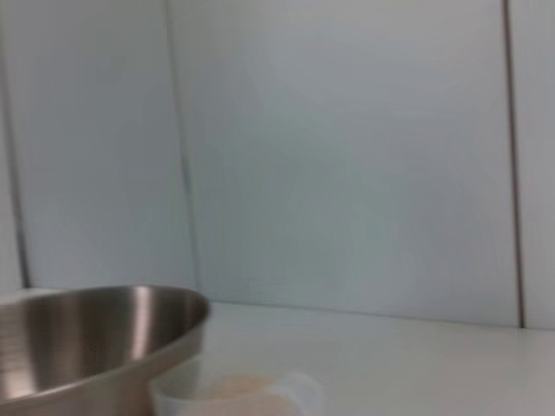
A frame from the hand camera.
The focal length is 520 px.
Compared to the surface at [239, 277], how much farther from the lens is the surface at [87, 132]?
approximately 106mm
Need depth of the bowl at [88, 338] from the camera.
approximately 412mm
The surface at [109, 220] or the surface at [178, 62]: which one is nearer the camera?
the surface at [178, 62]
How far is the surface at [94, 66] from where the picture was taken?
approximately 749mm
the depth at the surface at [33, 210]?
approximately 876mm
